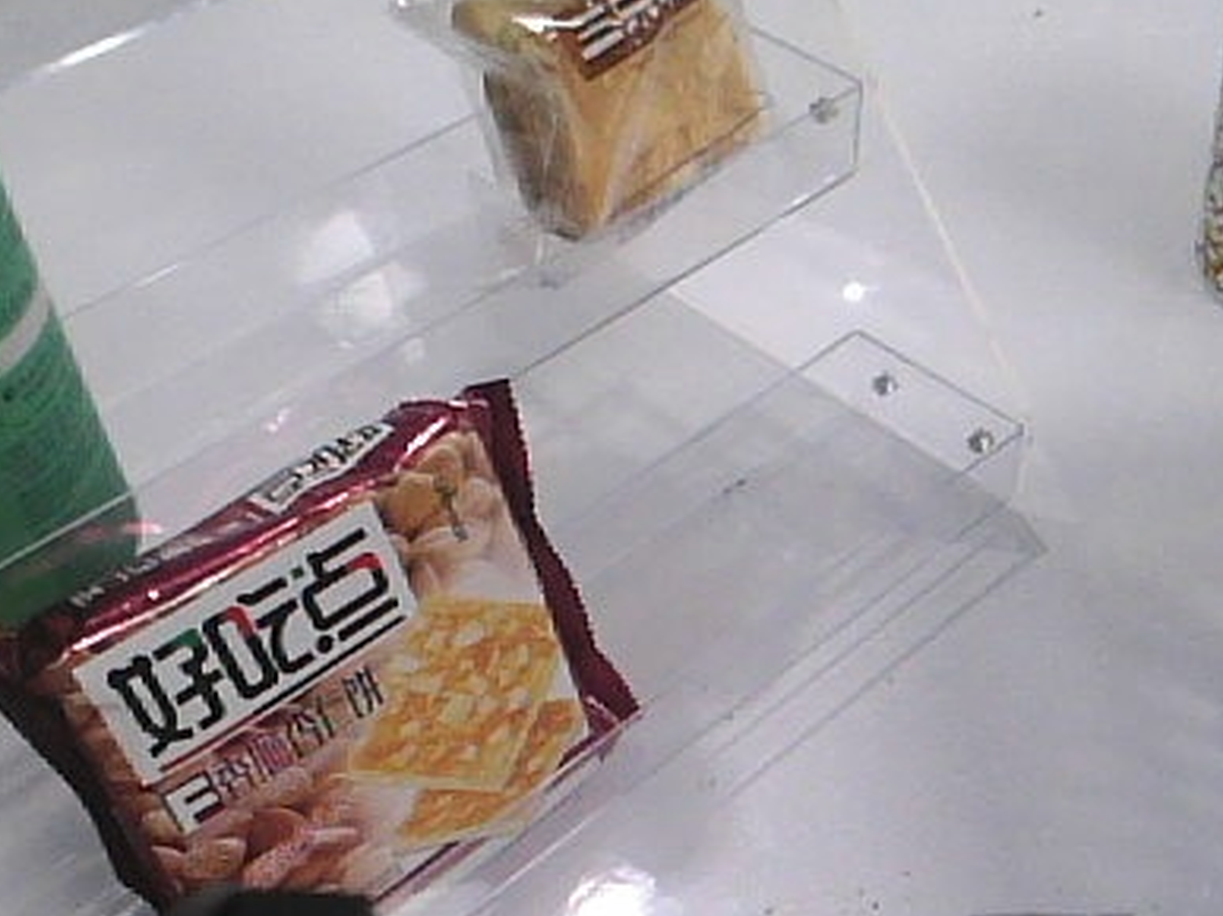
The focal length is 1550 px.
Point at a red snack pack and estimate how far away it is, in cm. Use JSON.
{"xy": [342, 687], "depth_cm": 38.7}
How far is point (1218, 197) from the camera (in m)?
0.591
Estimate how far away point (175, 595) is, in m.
0.357
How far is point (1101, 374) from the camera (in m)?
0.584
